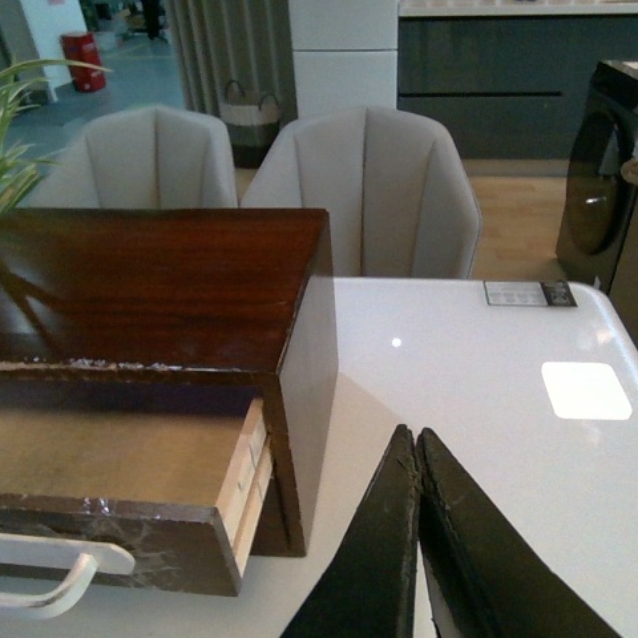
fingertip offset to the drawer seen at x=103, y=525:
5.8 inches to the left; 6.2 inches down; 4.3 inches forward
